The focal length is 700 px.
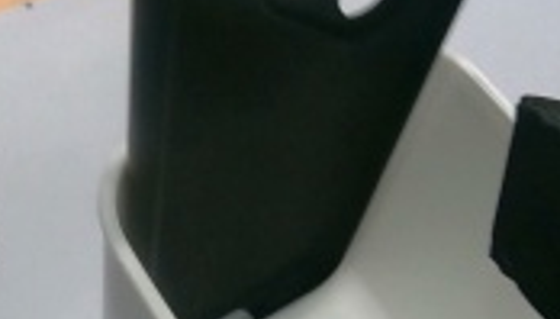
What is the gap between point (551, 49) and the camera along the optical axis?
13.07 inches

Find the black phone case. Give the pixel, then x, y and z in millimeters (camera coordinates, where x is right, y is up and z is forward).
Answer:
(291, 88), at (2, 14, 144)

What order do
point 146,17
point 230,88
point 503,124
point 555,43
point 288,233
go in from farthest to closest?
1. point 555,43
2. point 288,233
3. point 503,124
4. point 230,88
5. point 146,17

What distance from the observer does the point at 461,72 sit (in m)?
0.17

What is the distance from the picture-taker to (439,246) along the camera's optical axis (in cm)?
19.8

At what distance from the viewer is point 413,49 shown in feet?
0.53

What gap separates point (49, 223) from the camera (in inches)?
8.69

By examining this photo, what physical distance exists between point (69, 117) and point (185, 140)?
0.13 m

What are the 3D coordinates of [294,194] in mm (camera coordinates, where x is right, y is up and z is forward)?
(3, -9, 175)

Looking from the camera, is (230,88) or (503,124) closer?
(230,88)

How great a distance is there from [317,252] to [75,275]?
0.08m

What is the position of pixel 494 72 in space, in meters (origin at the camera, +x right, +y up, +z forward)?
(0.090, 0.037, 0.314)

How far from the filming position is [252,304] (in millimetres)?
207

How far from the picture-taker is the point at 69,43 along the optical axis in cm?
26.4

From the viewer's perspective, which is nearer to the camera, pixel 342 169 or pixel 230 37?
pixel 230 37

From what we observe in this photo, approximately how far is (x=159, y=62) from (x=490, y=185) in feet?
0.32

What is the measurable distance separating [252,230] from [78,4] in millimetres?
149

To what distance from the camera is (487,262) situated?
18.6cm
